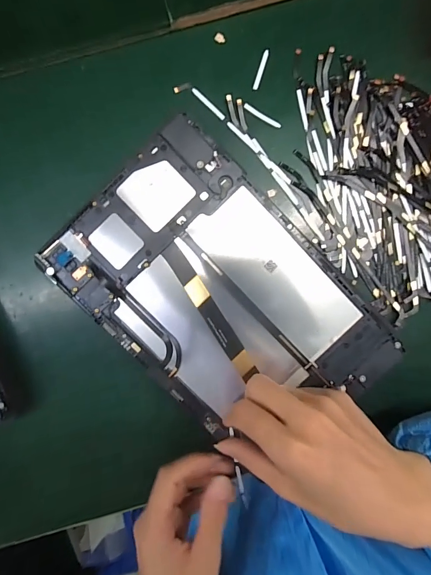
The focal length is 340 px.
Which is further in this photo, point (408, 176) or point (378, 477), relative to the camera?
point (408, 176)

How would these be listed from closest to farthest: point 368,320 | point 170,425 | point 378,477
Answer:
point 378,477 → point 368,320 → point 170,425

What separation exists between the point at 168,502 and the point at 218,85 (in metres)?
0.310

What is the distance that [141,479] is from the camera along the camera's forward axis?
0.280 metres

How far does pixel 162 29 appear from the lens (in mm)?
255

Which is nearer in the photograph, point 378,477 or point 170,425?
point 378,477

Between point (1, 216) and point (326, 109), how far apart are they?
267 mm

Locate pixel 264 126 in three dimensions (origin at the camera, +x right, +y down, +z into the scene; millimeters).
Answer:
(38, -125, 266)

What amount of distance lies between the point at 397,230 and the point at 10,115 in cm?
31.2

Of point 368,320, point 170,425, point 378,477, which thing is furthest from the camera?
point 170,425

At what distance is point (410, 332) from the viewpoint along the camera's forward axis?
0.892ft

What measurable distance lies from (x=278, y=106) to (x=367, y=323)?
0.178m

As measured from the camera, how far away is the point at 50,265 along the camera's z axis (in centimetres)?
24.5

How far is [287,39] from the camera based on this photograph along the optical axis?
0.262 m

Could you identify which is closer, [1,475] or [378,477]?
[378,477]

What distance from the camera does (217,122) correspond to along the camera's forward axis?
264 mm

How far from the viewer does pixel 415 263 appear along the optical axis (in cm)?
27.2

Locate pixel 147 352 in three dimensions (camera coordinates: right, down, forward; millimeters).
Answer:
(-50, 48, 253)

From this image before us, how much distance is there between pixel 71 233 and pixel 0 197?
7.7 cm

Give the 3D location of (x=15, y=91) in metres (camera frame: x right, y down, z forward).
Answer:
(-0.150, -0.146, 0.259)

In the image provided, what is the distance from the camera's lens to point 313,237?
27.3 centimetres

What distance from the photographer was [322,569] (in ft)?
0.763

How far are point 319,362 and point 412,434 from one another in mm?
77
